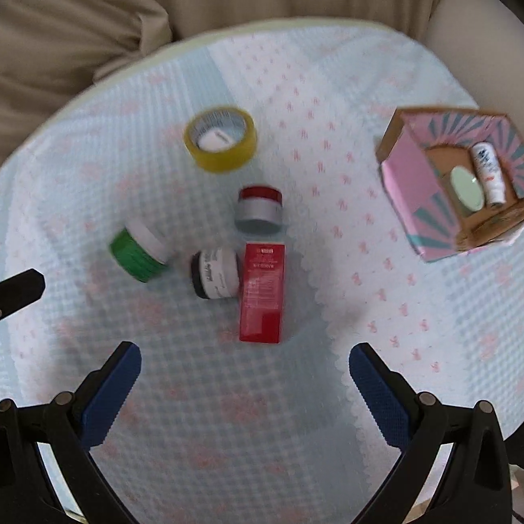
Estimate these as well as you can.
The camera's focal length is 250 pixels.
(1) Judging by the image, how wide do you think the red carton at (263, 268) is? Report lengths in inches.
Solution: 1.7 in.
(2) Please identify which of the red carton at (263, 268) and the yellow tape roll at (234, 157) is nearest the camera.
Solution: The red carton.
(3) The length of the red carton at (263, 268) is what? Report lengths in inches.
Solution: 4.0 in.
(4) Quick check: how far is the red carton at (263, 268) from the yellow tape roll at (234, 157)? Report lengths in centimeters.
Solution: 15.1 cm.
